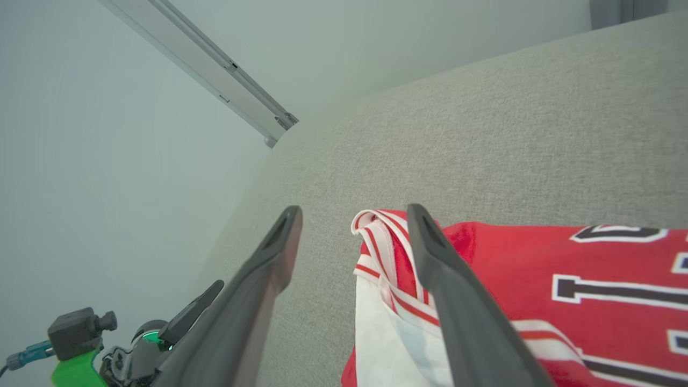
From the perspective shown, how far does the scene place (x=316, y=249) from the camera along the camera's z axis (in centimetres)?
33.0

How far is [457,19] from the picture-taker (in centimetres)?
50.2

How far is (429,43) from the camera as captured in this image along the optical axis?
55.9 centimetres

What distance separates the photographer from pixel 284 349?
0.291 meters

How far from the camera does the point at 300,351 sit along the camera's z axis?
0.885 feet

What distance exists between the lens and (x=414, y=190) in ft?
0.905

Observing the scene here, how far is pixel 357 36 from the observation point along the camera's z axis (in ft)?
1.954

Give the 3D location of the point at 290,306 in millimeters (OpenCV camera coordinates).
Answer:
(-63, 136, 318)

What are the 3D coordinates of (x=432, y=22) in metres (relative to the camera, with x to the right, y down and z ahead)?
(0.183, -0.345, 0.522)

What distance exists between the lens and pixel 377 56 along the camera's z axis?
62.0cm

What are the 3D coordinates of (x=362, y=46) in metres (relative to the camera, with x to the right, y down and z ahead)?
(0.047, -0.344, 0.610)

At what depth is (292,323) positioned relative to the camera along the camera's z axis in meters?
0.303
